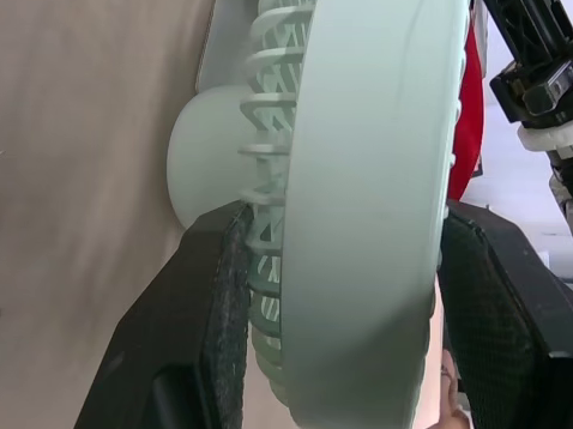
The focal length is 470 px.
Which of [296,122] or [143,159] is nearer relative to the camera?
[296,122]

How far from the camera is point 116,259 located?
13.7 centimetres

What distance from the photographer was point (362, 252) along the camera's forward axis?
76 mm

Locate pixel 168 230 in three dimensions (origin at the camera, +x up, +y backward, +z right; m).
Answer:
(-0.005, -0.157, -0.038)

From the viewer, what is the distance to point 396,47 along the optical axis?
7.5cm

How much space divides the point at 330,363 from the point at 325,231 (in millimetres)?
24

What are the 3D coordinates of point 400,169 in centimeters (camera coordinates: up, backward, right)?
(0.7, -7.3, 1.8)

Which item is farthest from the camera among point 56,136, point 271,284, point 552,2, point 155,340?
point 552,2

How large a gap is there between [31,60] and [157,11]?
5.0 centimetres

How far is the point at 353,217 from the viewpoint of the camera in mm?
75

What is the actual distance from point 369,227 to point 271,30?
0.042 m

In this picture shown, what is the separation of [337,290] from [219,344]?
0.021m

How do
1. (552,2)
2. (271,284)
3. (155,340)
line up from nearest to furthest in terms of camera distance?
(155,340) → (271,284) → (552,2)

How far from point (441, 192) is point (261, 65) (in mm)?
41

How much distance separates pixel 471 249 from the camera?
0.072 metres

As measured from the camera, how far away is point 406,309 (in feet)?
0.248

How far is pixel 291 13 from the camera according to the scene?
0.084 m

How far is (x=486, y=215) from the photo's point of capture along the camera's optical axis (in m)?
0.078

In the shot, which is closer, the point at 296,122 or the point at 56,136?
the point at 296,122

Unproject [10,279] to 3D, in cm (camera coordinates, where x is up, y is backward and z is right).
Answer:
(-1.5, -11.0, -6.2)

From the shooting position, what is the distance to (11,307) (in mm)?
110
